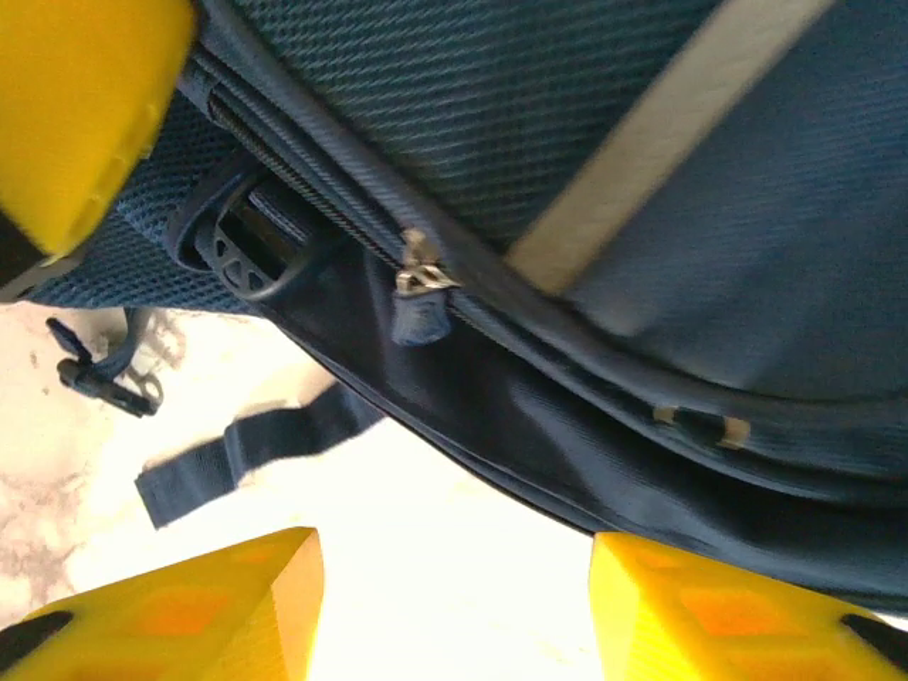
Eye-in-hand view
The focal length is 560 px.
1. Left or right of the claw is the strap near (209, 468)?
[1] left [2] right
1
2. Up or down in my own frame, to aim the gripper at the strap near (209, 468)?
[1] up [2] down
2
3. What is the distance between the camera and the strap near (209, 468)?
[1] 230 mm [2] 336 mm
1
